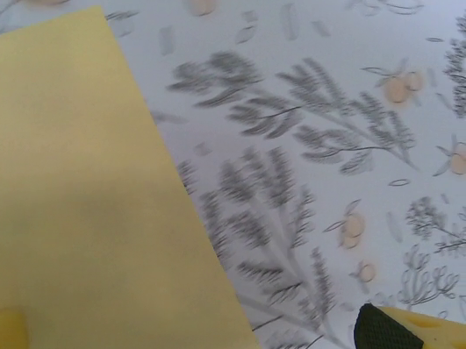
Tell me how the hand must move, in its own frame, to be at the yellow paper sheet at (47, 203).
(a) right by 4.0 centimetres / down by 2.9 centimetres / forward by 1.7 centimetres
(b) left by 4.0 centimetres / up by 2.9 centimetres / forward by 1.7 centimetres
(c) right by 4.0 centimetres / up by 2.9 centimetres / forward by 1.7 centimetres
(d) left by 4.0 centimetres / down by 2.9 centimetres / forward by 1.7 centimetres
b
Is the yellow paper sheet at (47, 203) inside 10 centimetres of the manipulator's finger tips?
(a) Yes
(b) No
a
